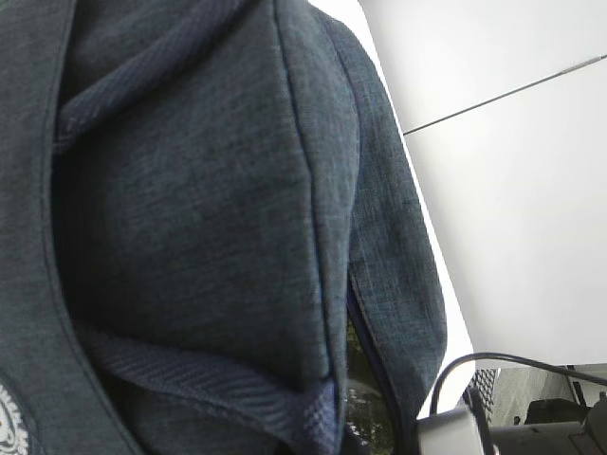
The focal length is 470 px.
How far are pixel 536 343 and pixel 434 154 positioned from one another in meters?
0.323

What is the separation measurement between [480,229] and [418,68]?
0.263 m

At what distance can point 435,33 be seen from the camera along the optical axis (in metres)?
0.687

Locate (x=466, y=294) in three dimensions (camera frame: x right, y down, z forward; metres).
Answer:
(0.258, 0.130, 0.740)

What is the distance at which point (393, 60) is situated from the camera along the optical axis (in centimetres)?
73.0

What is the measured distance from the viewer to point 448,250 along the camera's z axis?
2.430 ft

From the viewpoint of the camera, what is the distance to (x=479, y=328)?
0.741 meters

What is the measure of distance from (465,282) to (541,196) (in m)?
0.173

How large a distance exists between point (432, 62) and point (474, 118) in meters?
0.105

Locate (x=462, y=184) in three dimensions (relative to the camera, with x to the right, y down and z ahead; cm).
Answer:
(24.4, -4.3, 71.6)

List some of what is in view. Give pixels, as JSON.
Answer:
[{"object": "white logo", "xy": [8, 417]}]

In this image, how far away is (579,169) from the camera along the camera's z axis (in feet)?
2.079

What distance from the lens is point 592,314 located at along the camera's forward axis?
0.663 meters

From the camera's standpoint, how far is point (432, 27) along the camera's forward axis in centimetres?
68.7

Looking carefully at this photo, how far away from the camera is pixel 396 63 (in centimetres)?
72.8
